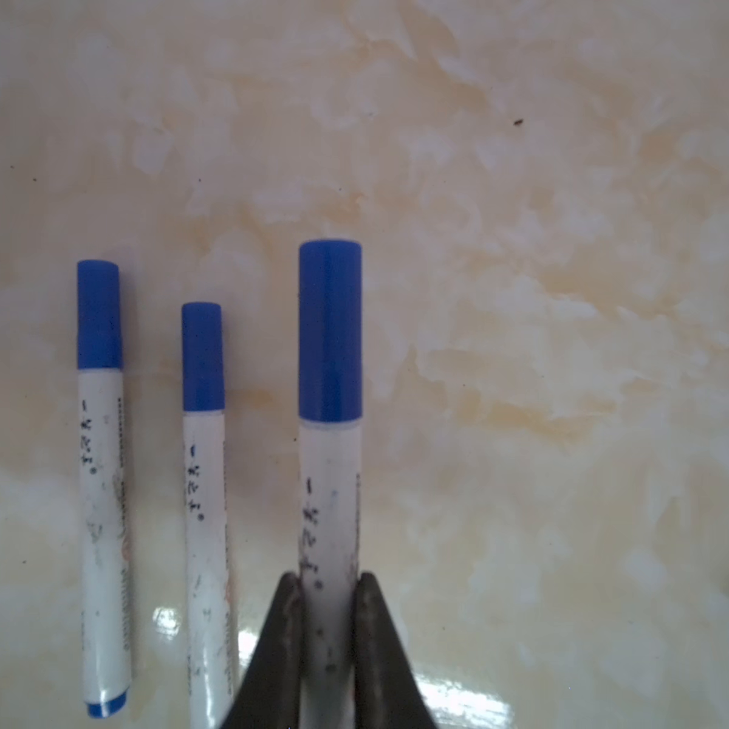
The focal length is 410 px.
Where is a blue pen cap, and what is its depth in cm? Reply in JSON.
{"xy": [204, 398], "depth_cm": 13.4}
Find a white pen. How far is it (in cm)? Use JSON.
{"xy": [107, 666], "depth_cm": 12.9}
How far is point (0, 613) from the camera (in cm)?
14.0
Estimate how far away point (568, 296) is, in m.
0.154
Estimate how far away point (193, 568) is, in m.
0.131
